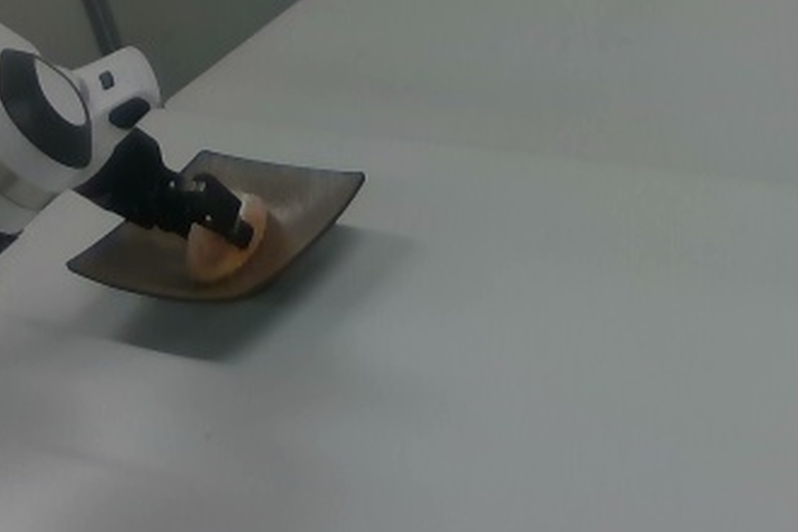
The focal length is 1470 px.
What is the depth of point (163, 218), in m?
1.333
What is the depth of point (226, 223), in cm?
128.7
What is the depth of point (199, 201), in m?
1.251
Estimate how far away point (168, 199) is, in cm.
127.0
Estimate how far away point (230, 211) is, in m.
1.295
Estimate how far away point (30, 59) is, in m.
1.103
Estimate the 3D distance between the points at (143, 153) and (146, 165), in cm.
1.0
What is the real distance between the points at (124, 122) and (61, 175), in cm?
12.4
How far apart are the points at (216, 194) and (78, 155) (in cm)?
19.5
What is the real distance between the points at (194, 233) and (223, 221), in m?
0.097
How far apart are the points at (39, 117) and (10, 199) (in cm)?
6.5
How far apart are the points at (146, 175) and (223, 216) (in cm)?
7.9
